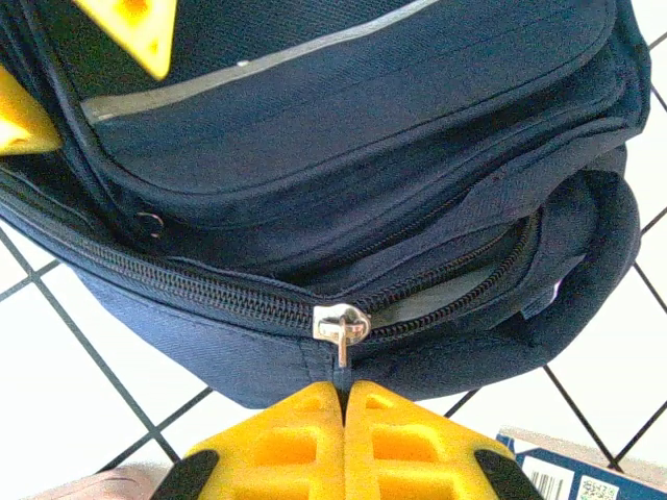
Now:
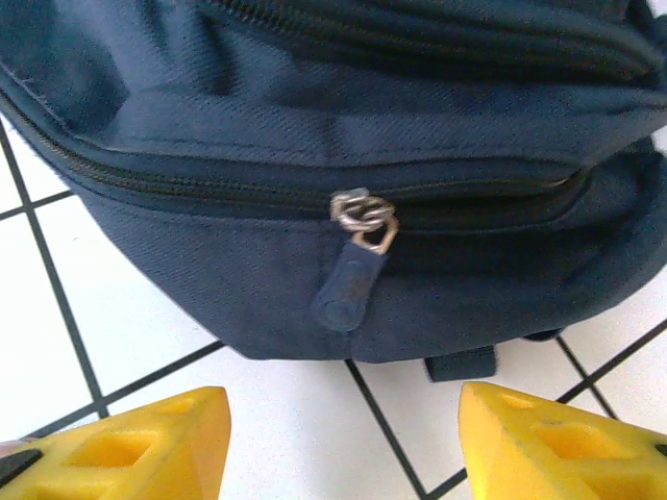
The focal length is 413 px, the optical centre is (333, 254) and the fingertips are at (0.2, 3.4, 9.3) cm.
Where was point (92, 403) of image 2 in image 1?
[148, 433]
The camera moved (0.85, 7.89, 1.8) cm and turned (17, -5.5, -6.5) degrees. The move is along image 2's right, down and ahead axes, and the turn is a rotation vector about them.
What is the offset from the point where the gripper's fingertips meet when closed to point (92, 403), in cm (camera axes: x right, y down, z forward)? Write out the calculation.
Same point in image 1: (148, 433)
Lens distortion: small
Without the rotation = (148, 433) rotated by (-17, 5.5, 6.5) degrees = (135, 567)
Shift in y = 567 - 403 = 164 px
Pixels from centre = 567 - 254 = 313 px
Depth = (focal length * move down - pixels from centre * move ahead) / shift = (413 * 7.89 - 313 * 1.8) / 164 = (3258.57 - 563.4) / 164 = 2695.17 / 164 = 16.4 cm
Right of the camera ~ -9.7 cm
Down from the camera ~ 6.0 cm
From the fingertips = (right, down, depth) - fingertips = (-9.7, 6.0, 16.4) - (0.2, 3.4, 9.3) = (-9.9, 2.6, 7.1) cm
Between the fingers? no
